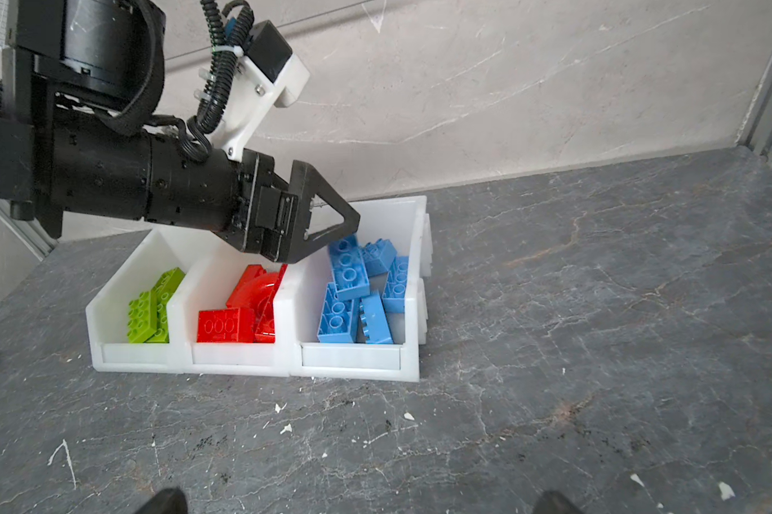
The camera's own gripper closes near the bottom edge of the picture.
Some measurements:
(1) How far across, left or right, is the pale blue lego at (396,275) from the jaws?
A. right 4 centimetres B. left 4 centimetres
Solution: A
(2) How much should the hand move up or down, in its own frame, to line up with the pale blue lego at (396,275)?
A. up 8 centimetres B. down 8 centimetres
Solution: B
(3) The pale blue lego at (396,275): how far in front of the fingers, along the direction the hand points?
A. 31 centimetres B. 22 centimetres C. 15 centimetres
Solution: A
